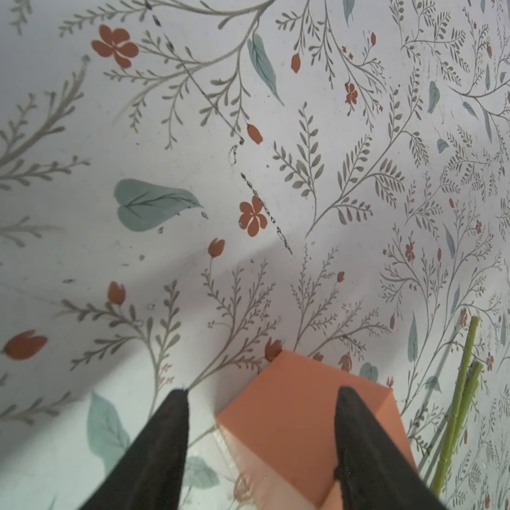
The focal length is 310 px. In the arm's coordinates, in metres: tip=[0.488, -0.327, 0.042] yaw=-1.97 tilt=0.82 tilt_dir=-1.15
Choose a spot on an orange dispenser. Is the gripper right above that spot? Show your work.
Orange dispenser: at (276, 423)
Spot straight below the gripper: (215, 370)
Offset right in the picture ≈ 0.013 m
Offset up in the picture ≈ -0.013 m
Picture right, in the arm's axes = (cos(yaw), sin(yaw)) = (cos(-1.97), sin(-1.97)) = (-0.389, -0.921)
Picture up, in the arm's axes = (-sin(yaw), cos(yaw)) = (0.921, -0.389)
Move = offset right × picture right + offset up × picture up = 0.013 × (-0.389, -0.921) + (-0.013) × (0.921, -0.389) = (-0.017, -0.007) m
Target = tip + move = (0.488, -0.327) + (-0.017, -0.007) = (0.471, -0.334) m
Length of the move = √((-0.017)² + (-0.007)²) = 0.018 m
Lined up (within 0.02 m)? 0.018 < 0.02, so yes
